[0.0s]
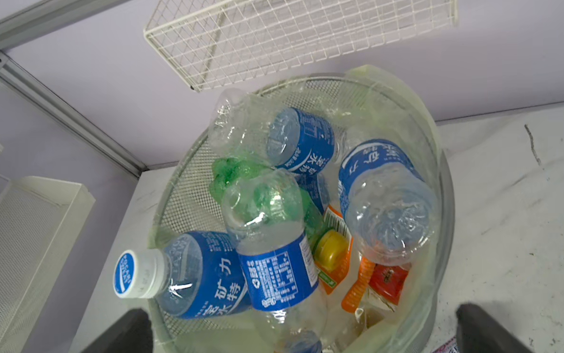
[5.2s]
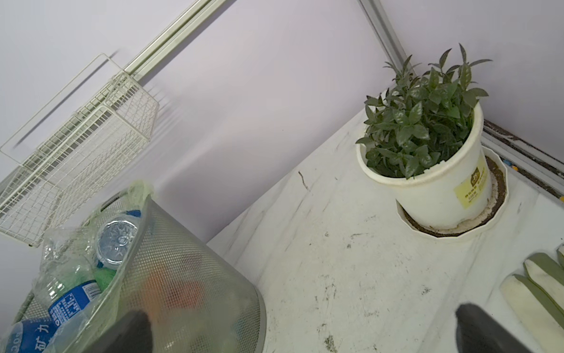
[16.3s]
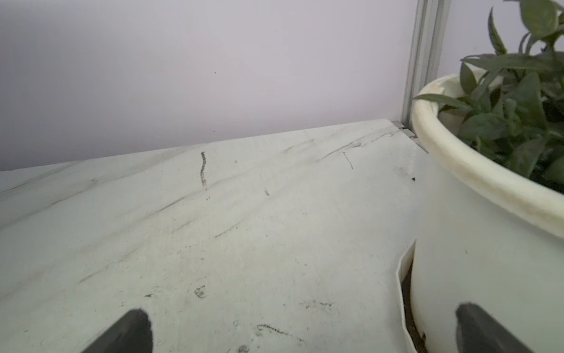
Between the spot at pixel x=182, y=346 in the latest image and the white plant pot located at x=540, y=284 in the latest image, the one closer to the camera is the white plant pot located at x=540, y=284 in the latest image.
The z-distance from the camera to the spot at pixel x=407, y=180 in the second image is 14.7in.
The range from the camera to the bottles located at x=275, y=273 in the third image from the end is 9.5in.
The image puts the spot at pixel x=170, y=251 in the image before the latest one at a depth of 18.0in.
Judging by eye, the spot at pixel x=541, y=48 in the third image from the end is 16.6in from the camera.
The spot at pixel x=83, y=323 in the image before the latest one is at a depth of 14.3in.
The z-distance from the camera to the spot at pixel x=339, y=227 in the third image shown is 11.9in.
